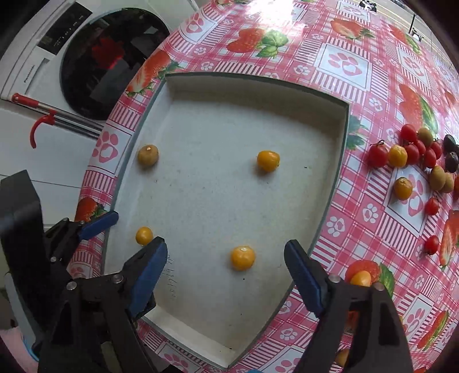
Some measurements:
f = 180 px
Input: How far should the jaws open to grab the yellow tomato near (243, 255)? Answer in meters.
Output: 0.022
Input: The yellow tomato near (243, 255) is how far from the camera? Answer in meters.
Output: 0.151
